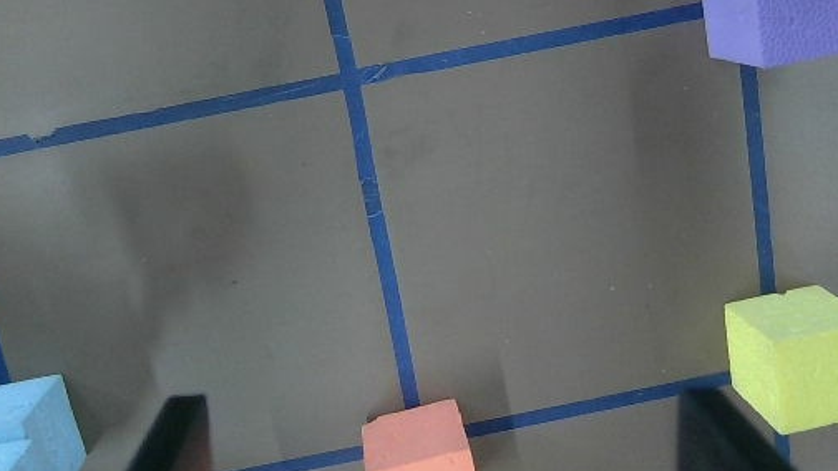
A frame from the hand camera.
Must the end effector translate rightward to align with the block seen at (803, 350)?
yes
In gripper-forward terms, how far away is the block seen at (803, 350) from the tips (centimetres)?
around 27 cm
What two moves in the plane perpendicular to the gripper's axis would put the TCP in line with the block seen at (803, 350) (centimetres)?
right by 23 cm and down by 10 cm
